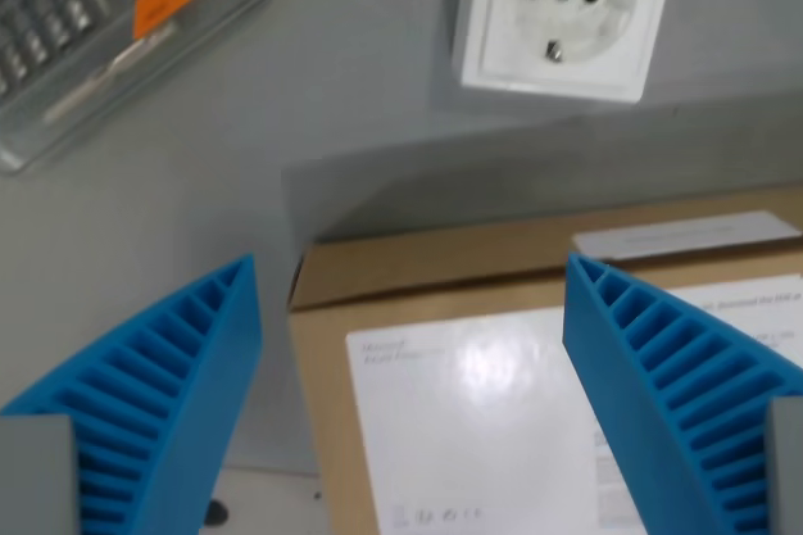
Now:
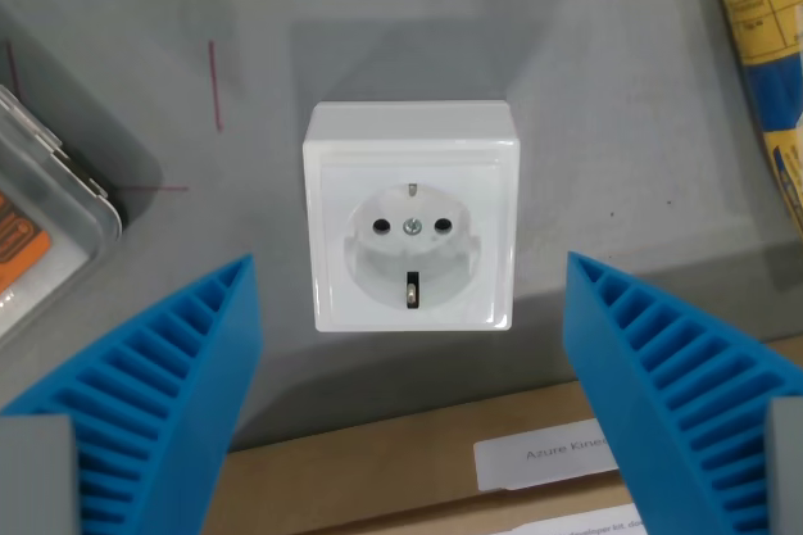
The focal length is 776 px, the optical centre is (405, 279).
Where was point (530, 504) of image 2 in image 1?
[634, 273]
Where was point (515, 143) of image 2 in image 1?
out of view
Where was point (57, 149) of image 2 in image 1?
out of view
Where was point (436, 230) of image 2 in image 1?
[584, 0]
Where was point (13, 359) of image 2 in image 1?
[138, 117]
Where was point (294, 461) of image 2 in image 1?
[394, 245]
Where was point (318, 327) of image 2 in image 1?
[464, 79]
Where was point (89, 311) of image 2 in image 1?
[221, 74]
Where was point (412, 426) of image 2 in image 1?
[507, 226]
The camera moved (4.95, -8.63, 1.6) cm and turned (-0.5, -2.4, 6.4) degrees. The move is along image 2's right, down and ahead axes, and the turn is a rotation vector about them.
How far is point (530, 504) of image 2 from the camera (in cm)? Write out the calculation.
Match in image 1: (634, 273)
Lens distortion: small
Without the rotation = (634, 273) rotated by (0.5, 2.4, -6.4) degrees = (667, 238)
Disparity in y = 238 - 504 = -266 px
Pixels from centre = 238 - 279 = -41 px
Depth = (focal length * move down - pixels from centre * move ahead) / disparity = (776 * (-8.63) - (-41) * 1.6) / (-266) = (-6696.88 - (-65.6)) / (-266) = -6631.28 / (-266) = 24.9 cm
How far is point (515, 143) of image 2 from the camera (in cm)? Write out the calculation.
Match in image 1: out of view, so can't triangulate
Depth by eye: about 21.3 cm
